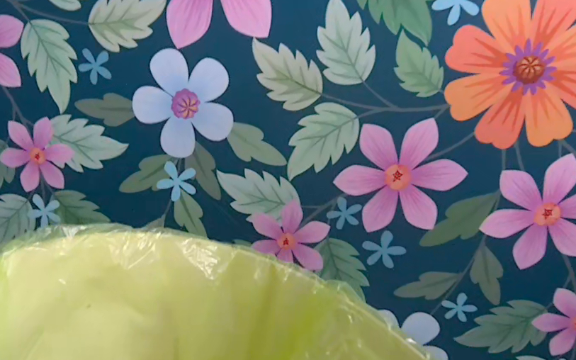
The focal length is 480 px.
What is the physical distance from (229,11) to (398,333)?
0.252 m

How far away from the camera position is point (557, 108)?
398 millimetres

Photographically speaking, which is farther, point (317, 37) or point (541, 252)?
point (541, 252)

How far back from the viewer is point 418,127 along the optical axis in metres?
0.405

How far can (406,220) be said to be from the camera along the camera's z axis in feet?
1.424

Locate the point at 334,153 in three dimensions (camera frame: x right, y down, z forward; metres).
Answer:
(0.036, -0.022, 0.414)

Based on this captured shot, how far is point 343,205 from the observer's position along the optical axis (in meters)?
0.431

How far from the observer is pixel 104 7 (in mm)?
370

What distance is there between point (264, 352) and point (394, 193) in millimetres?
190

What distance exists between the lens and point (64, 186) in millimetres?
425

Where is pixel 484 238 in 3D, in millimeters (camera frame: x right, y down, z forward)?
(164, 45, 438)

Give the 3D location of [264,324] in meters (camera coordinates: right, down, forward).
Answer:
(-0.016, 0.079, 0.288)

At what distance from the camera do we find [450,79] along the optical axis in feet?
1.282

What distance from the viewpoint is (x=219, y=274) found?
28.5cm

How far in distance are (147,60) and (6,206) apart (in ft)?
0.651

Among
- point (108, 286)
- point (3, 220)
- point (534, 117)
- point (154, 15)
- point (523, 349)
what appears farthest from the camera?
point (523, 349)

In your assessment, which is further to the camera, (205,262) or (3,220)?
(3,220)

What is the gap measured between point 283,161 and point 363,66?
10.0 centimetres

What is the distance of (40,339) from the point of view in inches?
9.54

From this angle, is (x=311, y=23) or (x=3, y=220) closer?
(x=311, y=23)

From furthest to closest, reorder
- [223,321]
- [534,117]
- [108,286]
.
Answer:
[534,117], [223,321], [108,286]

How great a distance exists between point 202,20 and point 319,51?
9.8cm

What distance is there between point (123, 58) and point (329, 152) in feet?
0.628
